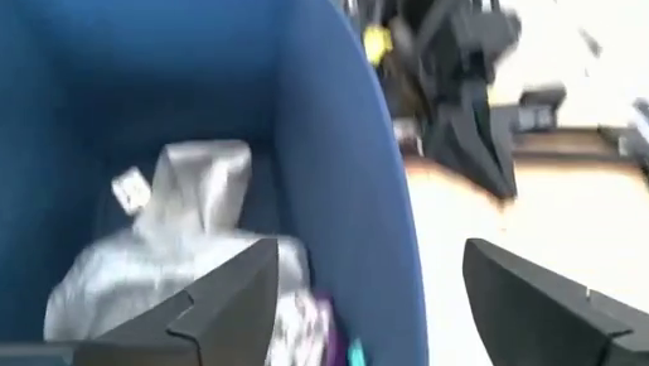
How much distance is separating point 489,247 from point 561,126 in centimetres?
63.9

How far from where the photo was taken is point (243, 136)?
17.99 inches

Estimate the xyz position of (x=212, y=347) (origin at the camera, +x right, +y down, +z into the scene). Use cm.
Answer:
(-1.7, 2.5, 6.2)

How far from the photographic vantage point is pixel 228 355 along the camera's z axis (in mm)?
69

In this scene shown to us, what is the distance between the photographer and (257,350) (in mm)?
85

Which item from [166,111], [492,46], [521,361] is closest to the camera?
[521,361]

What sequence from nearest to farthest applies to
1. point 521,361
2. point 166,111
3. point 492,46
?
1. point 521,361
2. point 492,46
3. point 166,111

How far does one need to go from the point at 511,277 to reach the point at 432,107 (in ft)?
0.89

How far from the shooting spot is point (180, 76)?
1.277ft

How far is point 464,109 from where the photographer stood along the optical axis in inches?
12.81

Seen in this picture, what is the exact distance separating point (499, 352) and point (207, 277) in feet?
0.21

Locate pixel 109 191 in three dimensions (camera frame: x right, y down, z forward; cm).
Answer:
(-23.1, 0.9, 44.2)

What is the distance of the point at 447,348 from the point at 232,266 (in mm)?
382

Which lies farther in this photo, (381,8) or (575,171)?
(575,171)

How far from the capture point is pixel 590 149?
598mm

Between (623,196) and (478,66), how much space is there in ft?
1.30

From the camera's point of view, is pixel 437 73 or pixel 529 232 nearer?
pixel 437 73

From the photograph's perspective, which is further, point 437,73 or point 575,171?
point 575,171

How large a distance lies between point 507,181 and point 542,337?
0.846ft

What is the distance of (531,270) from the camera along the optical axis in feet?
0.27

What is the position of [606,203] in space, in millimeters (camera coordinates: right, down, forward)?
(385, 28, 543)

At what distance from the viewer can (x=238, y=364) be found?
0.07m

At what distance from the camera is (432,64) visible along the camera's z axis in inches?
13.49
